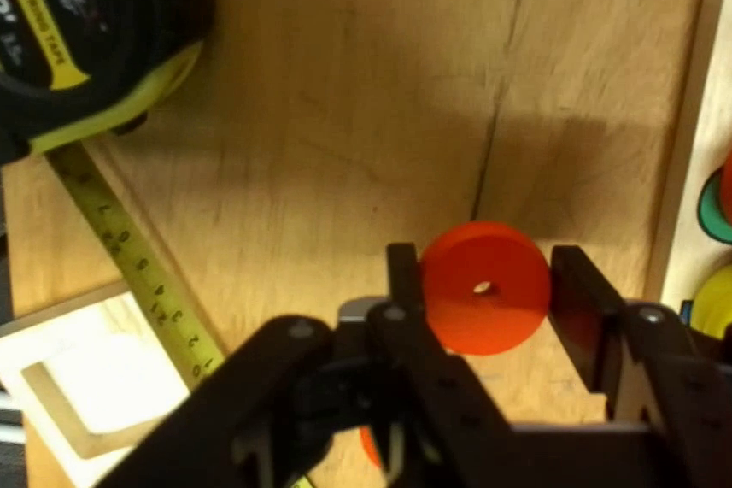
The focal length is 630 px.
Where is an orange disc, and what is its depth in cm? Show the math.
Pixel: (489, 318)
Endpoints: (477, 221), (496, 354)
Apparent size = sqrt((496 - 477)^2 + (354 - 221)^2) = 134 px
Physical size: about 3.6 cm
Depth = focal length * physical size / apparent size = 630 * 3.6 / 134 = 16.9 cm
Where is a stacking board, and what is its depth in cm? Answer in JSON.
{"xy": [729, 109], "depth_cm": 16.7}
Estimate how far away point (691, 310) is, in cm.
18.8
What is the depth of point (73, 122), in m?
0.145
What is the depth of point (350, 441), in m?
0.226
